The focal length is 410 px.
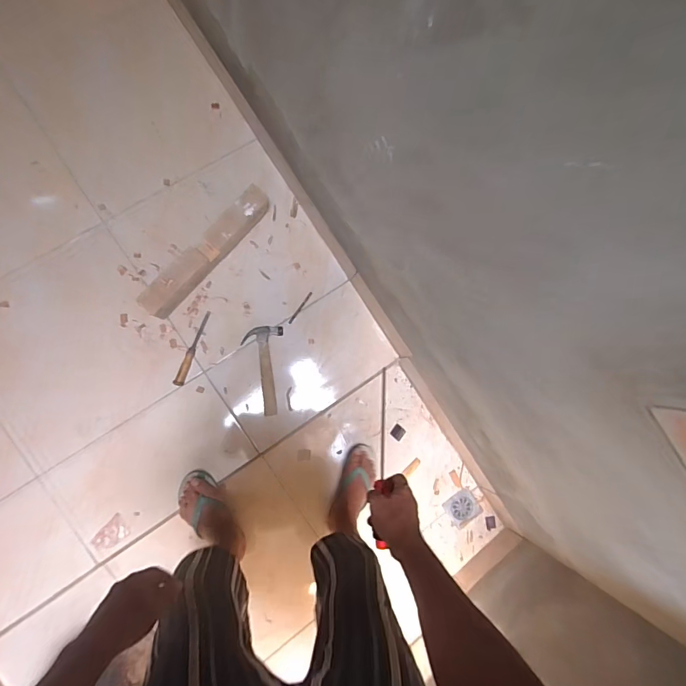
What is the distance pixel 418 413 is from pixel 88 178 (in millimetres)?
1166

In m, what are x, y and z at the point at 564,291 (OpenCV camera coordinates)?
(0.269, -0.062, 0.499)

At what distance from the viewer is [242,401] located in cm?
115.4

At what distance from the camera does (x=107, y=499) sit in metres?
1.094

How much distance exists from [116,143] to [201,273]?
428 mm

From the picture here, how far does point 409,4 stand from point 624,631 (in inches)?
45.57

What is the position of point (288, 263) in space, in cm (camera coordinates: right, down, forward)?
(-16.2, -23.5, 122.2)

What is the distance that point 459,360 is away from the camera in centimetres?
93.6

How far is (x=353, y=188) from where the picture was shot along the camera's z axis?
33.68 inches

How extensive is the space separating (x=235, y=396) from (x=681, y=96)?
1069mm

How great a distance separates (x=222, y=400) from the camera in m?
1.152

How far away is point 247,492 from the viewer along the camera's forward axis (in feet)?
3.884

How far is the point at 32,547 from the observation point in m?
1.069

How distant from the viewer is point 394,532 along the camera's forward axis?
0.601 meters

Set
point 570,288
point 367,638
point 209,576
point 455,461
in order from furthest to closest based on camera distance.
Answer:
point 455,461, point 209,576, point 367,638, point 570,288

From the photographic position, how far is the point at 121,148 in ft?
3.770

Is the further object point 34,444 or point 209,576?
point 34,444

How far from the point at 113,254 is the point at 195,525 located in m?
0.770

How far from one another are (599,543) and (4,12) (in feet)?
6.455

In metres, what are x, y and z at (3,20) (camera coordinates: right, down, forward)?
(-0.918, -0.872, 1.113)

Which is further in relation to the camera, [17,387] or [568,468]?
[17,387]

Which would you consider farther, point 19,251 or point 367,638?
point 19,251

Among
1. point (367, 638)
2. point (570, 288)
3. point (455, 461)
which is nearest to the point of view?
point (570, 288)
